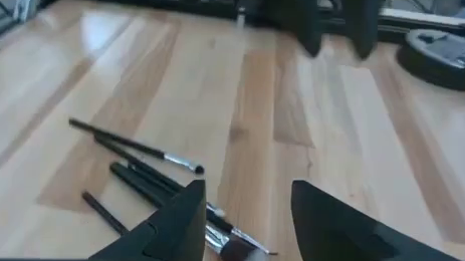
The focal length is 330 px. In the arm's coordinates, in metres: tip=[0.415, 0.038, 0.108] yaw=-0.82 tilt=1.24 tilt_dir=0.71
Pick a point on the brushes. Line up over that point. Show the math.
Brushes: pixel (159, 183)
Going straight down, the gripper lands: below the picture
Gap right in the picture: about -0.044 m
Gap up in the picture: about 0.102 m
Picture right, in the arm's axes = (cos(yaw), sin(yaw)) = (cos(-0.82), sin(-0.82)) = (0.682, -0.731)
Picture up, in the arm's axes = (-sin(yaw), cos(yaw)) = (0.731, 0.682)
Move = gap right * picture right + gap up * picture up = -0.044 * (0.682, -0.731) + 0.102 * (0.731, 0.682) = (0.045, 0.102) m
New position = tip + move = (0.415, 0.038) + (0.045, 0.102) = (0.460, 0.140) m
Distance to move = sqrt(0.045^2 + 0.102^2) = 0.111 m
Lined up before the move (within 0.02 m)? 0.111 >= 0.02, so no
